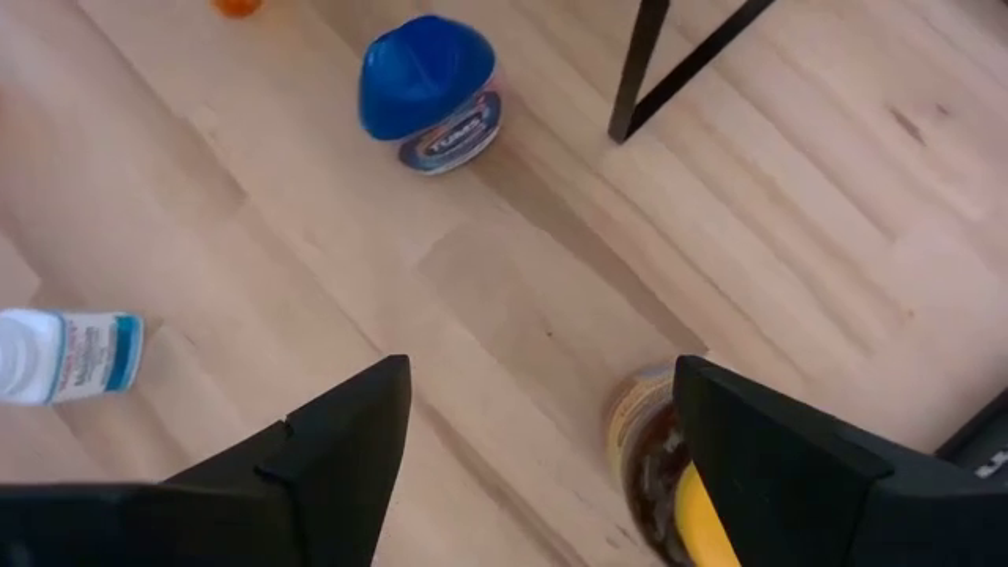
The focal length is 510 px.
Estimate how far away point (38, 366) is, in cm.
25.7
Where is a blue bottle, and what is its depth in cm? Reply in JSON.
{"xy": [429, 92], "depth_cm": 22.3}
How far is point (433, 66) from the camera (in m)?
0.220
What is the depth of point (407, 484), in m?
0.298
